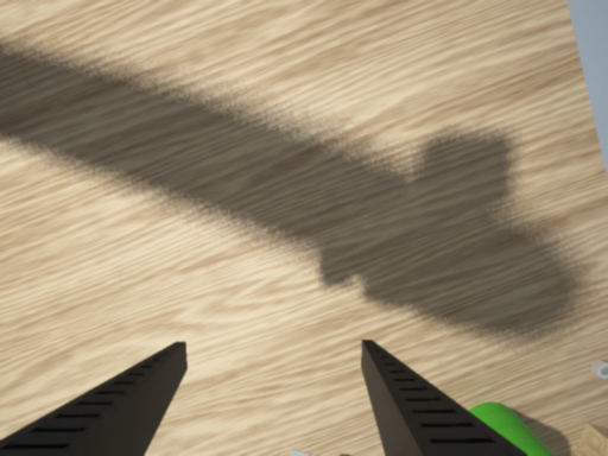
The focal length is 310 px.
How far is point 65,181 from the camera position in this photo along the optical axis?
0.999 ft

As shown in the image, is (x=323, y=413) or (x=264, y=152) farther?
(x=323, y=413)

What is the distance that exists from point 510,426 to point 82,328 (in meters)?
0.45

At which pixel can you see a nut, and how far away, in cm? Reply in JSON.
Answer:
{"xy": [600, 368], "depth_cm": 33.4}

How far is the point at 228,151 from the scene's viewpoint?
0.998 feet

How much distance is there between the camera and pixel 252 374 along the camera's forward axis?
33.5cm

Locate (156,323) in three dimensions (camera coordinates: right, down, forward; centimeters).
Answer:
(-15.6, 10.1, 32.5)

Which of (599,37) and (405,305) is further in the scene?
(599,37)

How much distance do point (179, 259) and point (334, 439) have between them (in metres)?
0.26

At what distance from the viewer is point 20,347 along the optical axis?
326mm

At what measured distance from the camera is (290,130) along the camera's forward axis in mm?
303

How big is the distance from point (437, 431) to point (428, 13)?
13.66 inches

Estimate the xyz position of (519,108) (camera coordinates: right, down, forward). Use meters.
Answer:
(0.213, -0.118, 0.305)

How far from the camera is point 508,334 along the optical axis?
1.101 feet

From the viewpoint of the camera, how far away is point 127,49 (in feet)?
0.95

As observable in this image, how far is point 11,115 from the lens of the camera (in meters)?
0.30

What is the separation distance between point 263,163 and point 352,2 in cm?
17.1

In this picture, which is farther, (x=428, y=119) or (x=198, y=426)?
(x=198, y=426)
